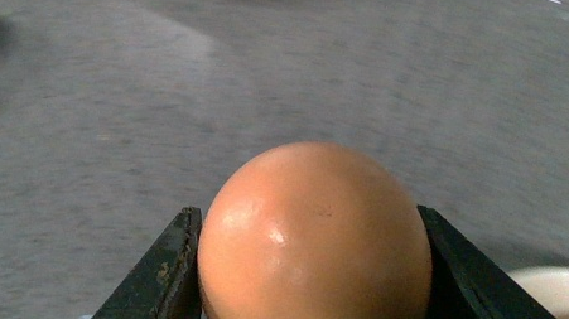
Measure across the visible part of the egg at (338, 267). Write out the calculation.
Real size ≈ 3.8 cm
Edge pixels: (198, 267), (430, 267)
Size in the image = 430 - 198 = 232 px
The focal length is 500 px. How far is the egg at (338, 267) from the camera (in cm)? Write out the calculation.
Depth = focal length * real size / size in the image = 500 * 3.8 / 232 = 8.2 cm
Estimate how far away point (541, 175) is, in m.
0.265
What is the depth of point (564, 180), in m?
0.263
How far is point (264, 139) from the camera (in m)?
0.286
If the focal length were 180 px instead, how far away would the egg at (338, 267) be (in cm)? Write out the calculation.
Depth = focal length * real size / size in the image = 180 * 3.8 / 232 = 2.9 cm
